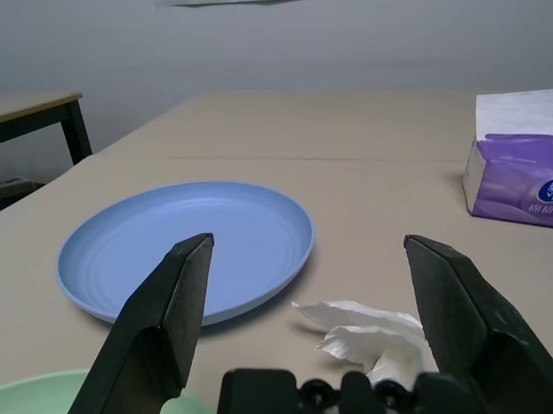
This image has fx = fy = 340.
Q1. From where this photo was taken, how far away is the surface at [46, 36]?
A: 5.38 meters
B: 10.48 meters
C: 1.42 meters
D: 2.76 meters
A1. C: 1.42 meters

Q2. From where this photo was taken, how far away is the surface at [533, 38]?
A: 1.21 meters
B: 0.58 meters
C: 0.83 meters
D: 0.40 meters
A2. A: 1.21 meters

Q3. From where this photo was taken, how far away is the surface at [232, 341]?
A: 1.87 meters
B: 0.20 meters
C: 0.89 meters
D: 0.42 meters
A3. B: 0.20 meters

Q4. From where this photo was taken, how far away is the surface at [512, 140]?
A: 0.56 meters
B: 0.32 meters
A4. B: 0.32 meters

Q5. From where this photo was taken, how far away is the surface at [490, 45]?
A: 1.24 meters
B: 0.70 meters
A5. A: 1.24 meters

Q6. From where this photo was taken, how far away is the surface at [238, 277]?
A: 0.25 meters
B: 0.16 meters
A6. A: 0.25 meters

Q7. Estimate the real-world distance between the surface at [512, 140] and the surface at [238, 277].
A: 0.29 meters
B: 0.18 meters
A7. A: 0.29 meters

